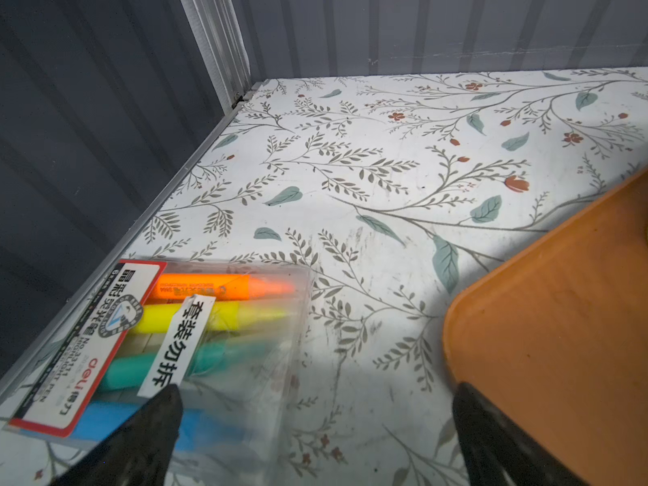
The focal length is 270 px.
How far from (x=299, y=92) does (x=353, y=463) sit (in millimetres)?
348

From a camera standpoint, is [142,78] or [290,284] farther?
[142,78]

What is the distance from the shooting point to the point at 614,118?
234 millimetres

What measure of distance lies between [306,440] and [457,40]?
1.353ft

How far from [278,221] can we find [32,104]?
214 millimetres

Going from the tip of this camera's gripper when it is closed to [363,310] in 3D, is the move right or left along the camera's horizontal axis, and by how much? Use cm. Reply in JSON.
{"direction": "right", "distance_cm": 2.6}

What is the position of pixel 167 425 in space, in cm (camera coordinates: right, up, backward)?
(-5.0, -5.4, -8.5)

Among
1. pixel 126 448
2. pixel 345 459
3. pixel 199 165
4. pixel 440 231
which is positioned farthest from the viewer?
pixel 199 165

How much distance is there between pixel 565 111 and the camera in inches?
9.73

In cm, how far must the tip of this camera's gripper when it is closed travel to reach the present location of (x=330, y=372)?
4.8

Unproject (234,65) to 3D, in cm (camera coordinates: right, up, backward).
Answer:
(-13.3, 24.6, -39.9)

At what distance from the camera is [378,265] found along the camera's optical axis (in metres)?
0.175

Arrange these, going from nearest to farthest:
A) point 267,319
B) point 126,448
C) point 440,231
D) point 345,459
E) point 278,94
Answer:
1. point 126,448
2. point 345,459
3. point 267,319
4. point 440,231
5. point 278,94

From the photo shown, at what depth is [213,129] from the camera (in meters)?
0.357

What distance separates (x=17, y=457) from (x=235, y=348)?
0.393ft

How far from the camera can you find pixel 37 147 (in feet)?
0.704

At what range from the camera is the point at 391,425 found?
0.406ft

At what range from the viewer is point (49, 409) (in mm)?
128

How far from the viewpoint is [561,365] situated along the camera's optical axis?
0.425ft

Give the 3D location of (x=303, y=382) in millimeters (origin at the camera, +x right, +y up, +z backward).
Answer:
(-11, -66, -139)

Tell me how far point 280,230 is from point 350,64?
29.6 cm

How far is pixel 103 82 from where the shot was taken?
0.842 ft

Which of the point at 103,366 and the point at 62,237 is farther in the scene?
the point at 62,237

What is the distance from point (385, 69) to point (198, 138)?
0.891 ft

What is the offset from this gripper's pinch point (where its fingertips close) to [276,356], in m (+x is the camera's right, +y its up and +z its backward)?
(-0.021, -0.004, -0.047)

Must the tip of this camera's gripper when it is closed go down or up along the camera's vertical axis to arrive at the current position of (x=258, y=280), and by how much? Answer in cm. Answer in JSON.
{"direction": "up", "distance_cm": 3.0}
